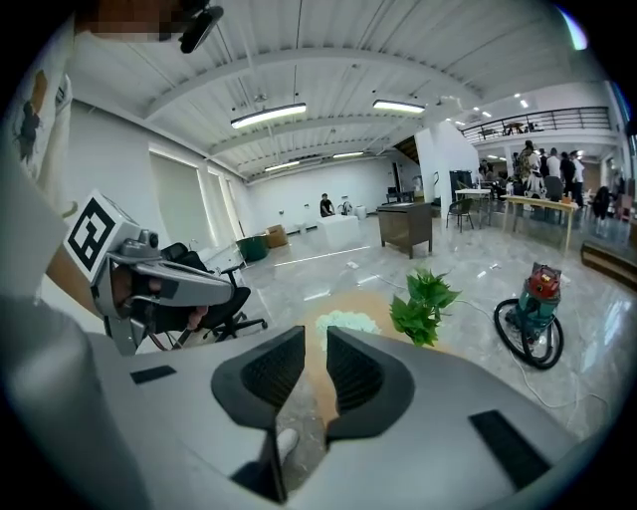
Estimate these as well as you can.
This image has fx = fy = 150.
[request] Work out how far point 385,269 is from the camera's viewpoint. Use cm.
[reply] Its depth is about 192.8 centimetres.
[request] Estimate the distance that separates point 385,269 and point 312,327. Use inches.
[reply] I'd say 60.9 inches.
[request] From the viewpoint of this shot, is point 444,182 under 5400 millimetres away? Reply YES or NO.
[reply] YES
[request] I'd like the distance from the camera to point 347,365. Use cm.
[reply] It's 7.5 centimetres away.
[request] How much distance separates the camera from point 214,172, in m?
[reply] Approximately 3.172 metres.
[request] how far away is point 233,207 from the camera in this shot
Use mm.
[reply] I'd say 3992 millimetres.
